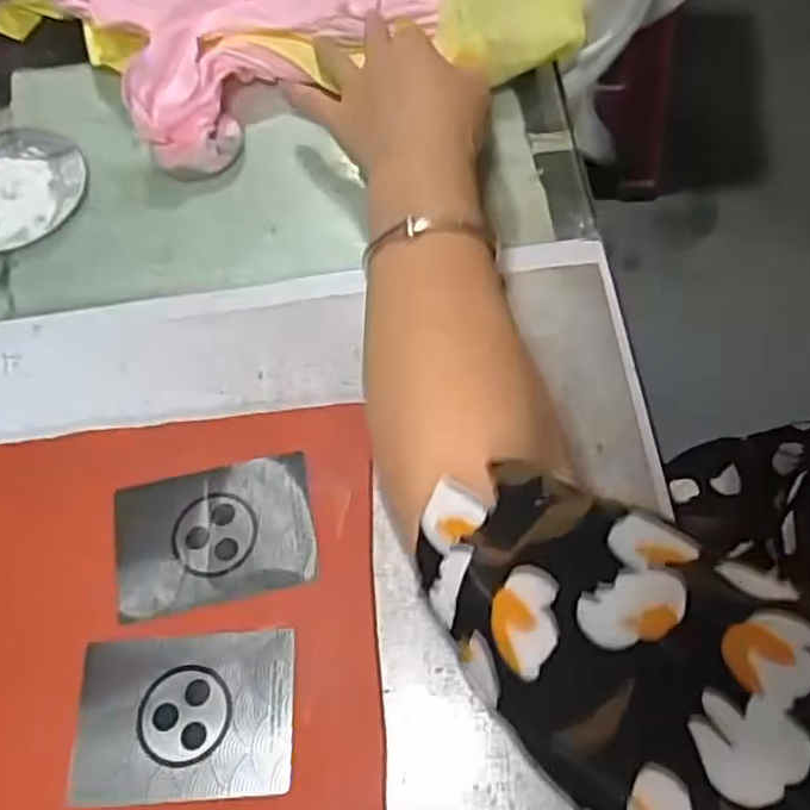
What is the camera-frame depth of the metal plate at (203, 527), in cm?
34.2
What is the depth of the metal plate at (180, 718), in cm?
31.3
